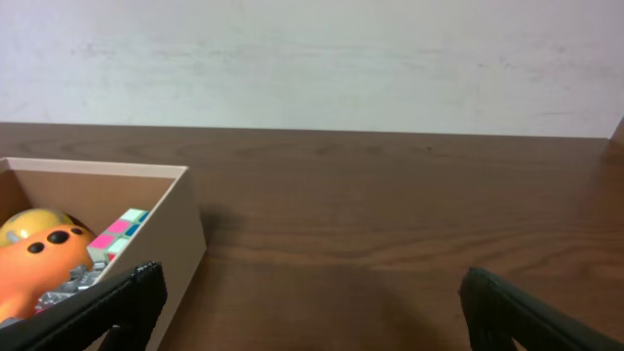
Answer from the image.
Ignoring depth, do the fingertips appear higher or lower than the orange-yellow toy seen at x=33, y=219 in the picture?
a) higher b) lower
b) lower
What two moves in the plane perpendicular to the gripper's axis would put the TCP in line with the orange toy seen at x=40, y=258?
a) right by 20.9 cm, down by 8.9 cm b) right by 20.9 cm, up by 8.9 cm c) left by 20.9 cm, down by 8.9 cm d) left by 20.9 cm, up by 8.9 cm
c) left by 20.9 cm, down by 8.9 cm
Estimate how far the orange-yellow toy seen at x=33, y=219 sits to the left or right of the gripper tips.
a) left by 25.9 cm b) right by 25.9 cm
a) left by 25.9 cm
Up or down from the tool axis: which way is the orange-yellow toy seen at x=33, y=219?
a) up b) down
b) down
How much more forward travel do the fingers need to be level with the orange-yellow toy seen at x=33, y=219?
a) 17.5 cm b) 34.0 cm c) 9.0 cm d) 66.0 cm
a) 17.5 cm
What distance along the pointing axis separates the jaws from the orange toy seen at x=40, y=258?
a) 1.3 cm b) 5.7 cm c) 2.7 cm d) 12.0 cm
d) 12.0 cm
